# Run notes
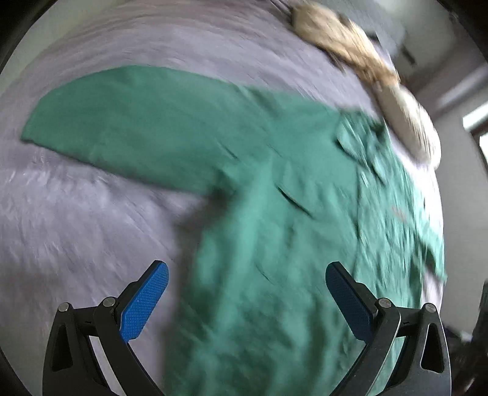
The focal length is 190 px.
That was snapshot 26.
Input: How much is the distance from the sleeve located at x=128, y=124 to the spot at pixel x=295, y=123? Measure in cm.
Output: 24.7 cm
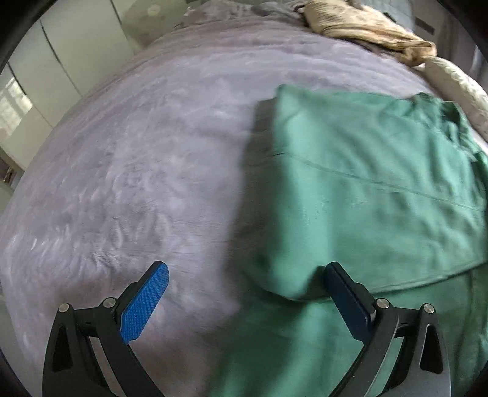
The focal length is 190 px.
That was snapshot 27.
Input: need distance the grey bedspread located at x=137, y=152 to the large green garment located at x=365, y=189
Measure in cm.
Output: 24.1 cm
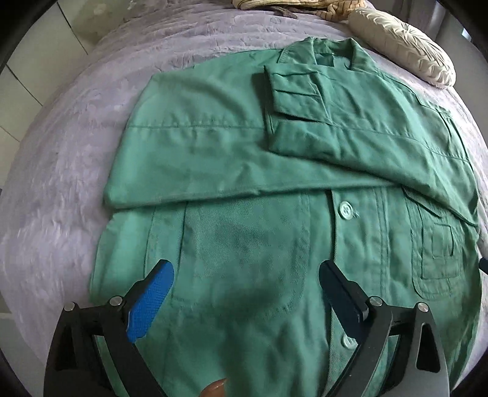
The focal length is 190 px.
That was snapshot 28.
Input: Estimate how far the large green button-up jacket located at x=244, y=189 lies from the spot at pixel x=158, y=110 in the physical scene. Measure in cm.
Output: 14.6 cm
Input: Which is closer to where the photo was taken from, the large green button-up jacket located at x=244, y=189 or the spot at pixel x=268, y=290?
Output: The spot at pixel x=268, y=290
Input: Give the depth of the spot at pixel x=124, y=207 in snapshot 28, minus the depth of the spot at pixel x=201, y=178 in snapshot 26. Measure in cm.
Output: -6.0 cm
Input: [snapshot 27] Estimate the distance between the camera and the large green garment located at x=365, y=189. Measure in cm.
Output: 13.5 cm
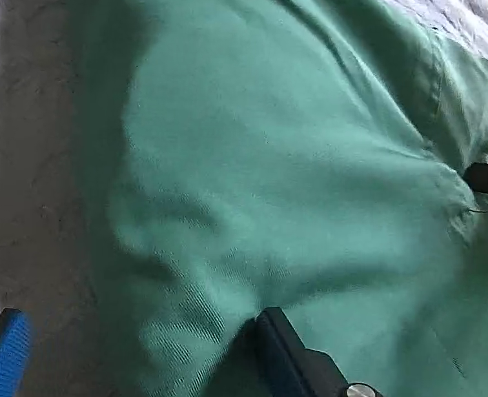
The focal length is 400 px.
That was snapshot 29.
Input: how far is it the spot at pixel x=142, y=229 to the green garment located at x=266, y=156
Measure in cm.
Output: 4.7 cm
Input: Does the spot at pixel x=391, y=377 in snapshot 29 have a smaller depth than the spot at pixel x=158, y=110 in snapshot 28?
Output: Yes
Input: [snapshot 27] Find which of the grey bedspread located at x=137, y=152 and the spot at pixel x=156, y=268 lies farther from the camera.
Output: The grey bedspread located at x=137, y=152
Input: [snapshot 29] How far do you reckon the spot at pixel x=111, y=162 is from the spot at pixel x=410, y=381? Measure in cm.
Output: 13.3 cm
